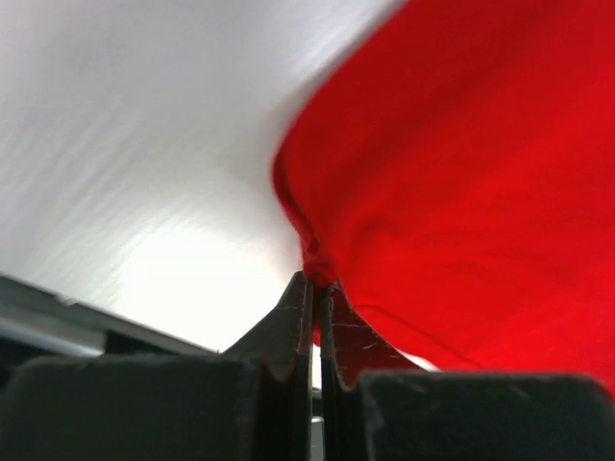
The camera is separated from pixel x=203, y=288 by 177mm.
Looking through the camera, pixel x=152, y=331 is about 192mm away.
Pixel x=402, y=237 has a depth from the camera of 162mm.
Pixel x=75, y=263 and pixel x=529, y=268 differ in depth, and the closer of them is pixel x=75, y=263.
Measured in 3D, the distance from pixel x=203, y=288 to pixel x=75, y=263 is 49mm.
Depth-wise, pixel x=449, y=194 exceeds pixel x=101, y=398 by 120mm.
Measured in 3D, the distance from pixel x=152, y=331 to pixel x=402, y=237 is 121mm.
